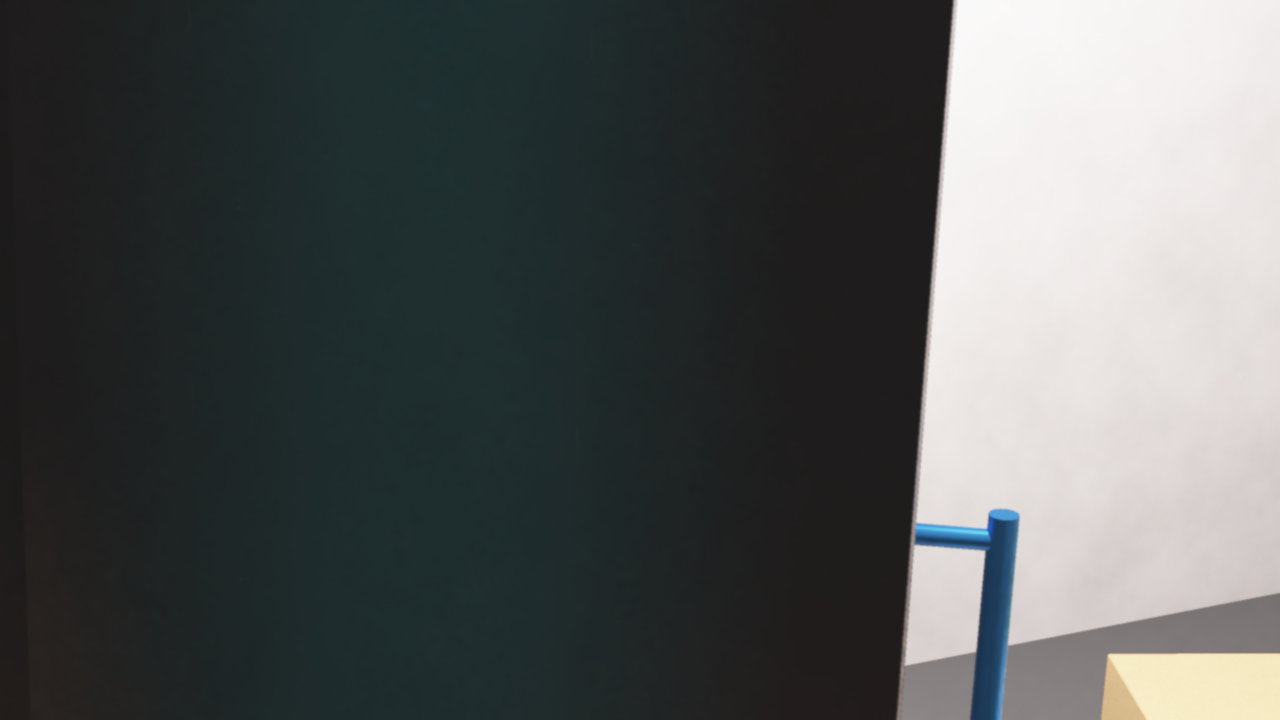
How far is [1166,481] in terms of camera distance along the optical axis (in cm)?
174.8

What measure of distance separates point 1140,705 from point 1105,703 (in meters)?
0.07

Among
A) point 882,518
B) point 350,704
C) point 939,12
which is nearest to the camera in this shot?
point 939,12

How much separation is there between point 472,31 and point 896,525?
163 millimetres

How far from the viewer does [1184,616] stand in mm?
1782

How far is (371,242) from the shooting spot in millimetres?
700

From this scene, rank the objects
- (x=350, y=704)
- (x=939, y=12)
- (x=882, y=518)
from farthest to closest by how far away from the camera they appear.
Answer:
(x=350, y=704) > (x=882, y=518) > (x=939, y=12)

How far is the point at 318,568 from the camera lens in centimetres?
73.1

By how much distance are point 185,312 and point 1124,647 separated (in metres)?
1.12

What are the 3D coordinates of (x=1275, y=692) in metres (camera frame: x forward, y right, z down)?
(1.520, 0.350, 0.183)

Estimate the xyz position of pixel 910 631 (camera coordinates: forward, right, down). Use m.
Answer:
(1.687, 0.165, 0.166)

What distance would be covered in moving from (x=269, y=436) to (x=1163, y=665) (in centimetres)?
92.6

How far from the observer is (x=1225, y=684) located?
1528 mm

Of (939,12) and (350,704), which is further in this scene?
(350,704)

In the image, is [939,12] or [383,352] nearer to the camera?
[939,12]

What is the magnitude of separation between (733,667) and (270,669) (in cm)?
12.7

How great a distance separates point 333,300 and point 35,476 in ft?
0.33

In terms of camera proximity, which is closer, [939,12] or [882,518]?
[939,12]

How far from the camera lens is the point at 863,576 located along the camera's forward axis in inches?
27.68

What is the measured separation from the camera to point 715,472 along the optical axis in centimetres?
70.2

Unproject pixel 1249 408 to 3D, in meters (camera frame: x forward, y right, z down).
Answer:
(1.762, 0.389, 0.031)

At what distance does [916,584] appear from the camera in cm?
167.8

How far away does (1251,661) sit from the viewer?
155.8cm
